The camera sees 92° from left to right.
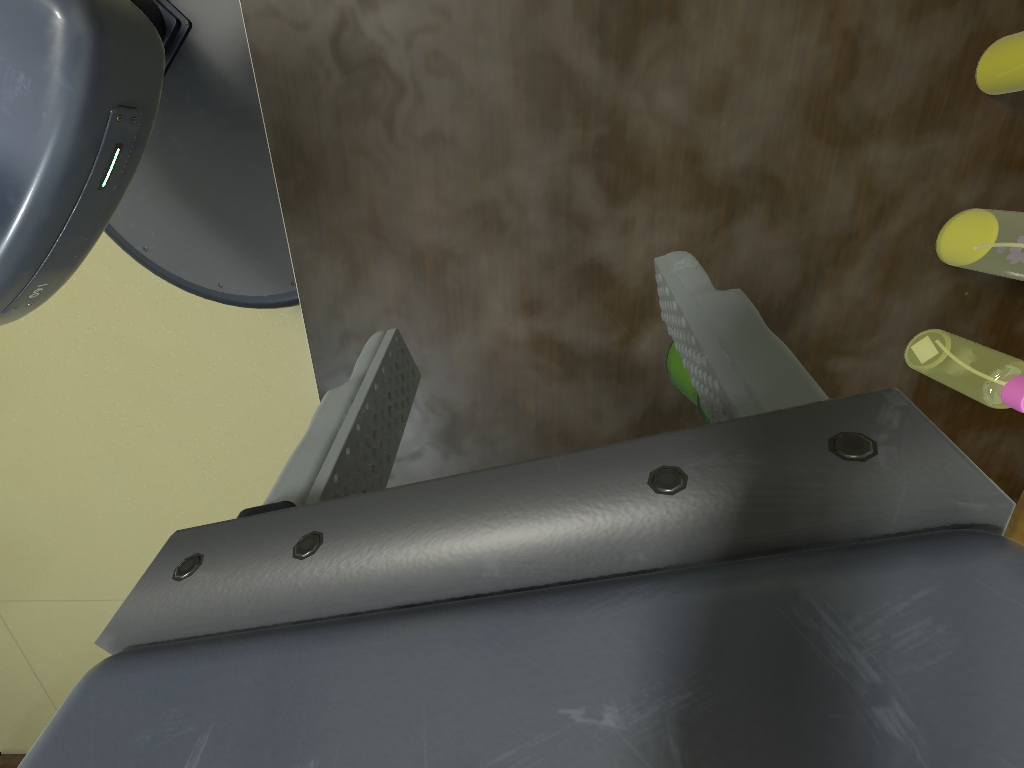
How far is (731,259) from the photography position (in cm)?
35.5

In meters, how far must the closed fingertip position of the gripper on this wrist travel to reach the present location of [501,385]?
0.243

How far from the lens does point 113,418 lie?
1.270 metres

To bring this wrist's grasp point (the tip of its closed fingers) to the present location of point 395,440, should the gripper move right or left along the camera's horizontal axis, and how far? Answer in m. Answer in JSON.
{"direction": "left", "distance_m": 0.037}

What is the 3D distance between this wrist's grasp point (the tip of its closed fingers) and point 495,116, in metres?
0.228

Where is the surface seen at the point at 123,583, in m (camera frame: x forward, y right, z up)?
(1.495, -1.179, -0.605)

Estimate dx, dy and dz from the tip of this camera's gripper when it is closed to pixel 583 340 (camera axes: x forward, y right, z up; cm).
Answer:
(22.6, 5.0, 1.4)

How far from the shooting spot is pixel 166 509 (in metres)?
1.382

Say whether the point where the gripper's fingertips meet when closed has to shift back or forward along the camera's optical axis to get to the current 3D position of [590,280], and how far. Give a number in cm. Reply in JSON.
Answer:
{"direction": "forward", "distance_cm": 20.8}

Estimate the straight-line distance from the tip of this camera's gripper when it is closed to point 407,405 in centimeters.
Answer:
4.5

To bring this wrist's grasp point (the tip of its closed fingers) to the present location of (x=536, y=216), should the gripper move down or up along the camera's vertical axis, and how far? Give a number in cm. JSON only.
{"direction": "up", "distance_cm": 9.8}

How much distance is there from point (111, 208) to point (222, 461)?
1110mm

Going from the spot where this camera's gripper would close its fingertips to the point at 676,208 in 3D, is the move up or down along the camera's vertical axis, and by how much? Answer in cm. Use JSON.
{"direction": "up", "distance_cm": 10.2}

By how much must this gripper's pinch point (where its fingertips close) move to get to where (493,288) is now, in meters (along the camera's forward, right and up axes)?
(0.211, -0.019, 0.051)

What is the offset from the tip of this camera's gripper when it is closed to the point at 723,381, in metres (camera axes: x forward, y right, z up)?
(-0.064, 0.034, -0.019)

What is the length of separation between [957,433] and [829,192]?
240mm

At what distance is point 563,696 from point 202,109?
38.40 inches

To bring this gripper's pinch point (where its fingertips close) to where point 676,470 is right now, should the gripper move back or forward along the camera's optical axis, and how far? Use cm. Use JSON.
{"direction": "back", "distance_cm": 9.4}

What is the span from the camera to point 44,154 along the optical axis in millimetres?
300

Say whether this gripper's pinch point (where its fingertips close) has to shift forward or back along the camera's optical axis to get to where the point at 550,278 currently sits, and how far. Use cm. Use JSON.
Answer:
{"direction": "forward", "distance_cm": 20.8}
